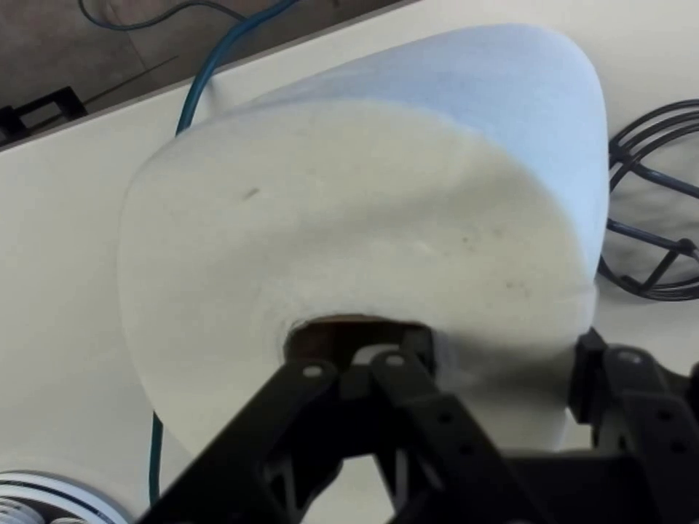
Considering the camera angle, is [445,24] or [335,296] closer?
[335,296]

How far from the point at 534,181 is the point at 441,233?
0.95 inches

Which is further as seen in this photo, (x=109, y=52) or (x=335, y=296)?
(x=109, y=52)

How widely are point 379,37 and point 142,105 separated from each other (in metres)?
0.198

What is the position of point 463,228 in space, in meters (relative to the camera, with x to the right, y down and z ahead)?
(0.027, -0.008, 0.124)

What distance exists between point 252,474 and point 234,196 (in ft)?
0.222

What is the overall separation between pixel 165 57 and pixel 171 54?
1.6cm

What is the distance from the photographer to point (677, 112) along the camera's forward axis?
378 mm

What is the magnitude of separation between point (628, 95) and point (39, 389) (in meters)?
0.674

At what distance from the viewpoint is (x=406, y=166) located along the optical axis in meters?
0.120

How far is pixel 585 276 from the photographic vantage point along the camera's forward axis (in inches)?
4.95

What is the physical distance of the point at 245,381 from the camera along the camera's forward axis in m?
0.159

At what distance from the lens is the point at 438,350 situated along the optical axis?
0.463ft

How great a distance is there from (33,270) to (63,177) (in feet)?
0.387

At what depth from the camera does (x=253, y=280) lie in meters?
0.143

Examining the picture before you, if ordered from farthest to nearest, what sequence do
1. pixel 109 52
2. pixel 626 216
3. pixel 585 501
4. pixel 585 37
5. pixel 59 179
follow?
pixel 109 52, pixel 59 179, pixel 626 216, pixel 585 37, pixel 585 501

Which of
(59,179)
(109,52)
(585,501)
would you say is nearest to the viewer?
(585,501)

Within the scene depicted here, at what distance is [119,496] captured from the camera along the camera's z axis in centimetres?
73.9

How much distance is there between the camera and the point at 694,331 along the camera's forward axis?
47.7 centimetres

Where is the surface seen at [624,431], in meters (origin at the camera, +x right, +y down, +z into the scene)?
(0.053, 0.033, 0.098)

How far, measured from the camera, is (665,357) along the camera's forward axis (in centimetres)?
49.7

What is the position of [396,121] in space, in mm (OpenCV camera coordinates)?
(10, -31, 117)

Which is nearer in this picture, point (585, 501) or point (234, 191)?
point (585, 501)
